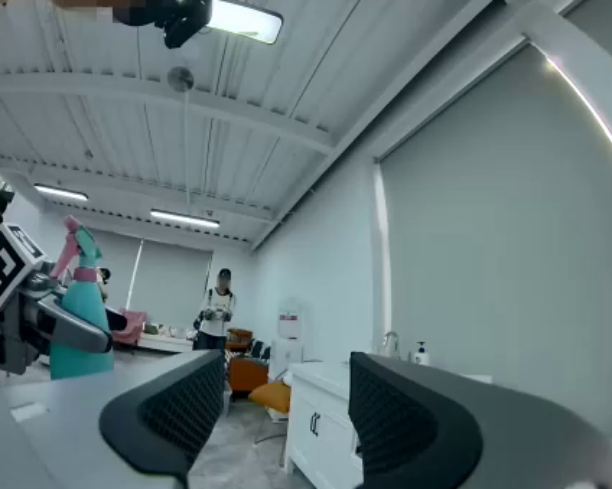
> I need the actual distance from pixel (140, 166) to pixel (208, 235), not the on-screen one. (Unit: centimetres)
~271.2 centimetres
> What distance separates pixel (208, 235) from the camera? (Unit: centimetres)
~510.6 centimetres
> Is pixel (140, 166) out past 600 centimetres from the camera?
no
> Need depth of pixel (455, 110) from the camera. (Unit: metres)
~1.282 metres
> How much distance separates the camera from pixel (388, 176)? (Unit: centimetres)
~185.8 centimetres
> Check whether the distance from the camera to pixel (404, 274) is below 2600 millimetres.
yes
